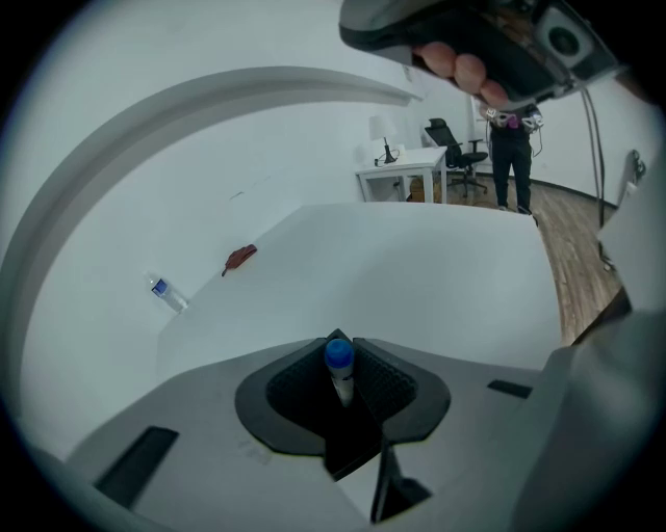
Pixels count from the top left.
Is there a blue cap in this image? yes
